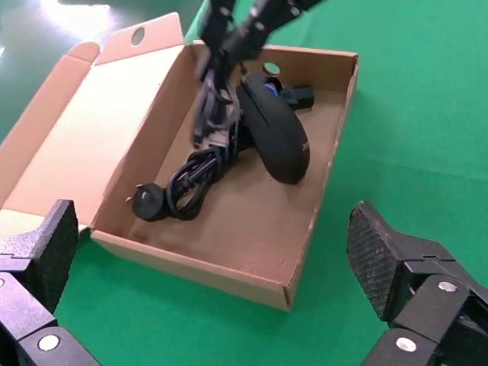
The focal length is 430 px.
Before I do anything, I need to know how wide the black mouse at pixel <275, 129> is. (in inches) Reply in plain English. Answer: It's about 1.6 inches across.
What's the span of the black mouse at pixel <275, 129> along its longest direction? (in inches) Reply in plain English. Answer: Probably 3.9 inches.
How far would I have to move to get from the box at pixel <192, 262> to the black mouse at pixel <275, 129> in a straight line? (in inches) Reply in plain English. Answer: Roughly 5.0 inches.
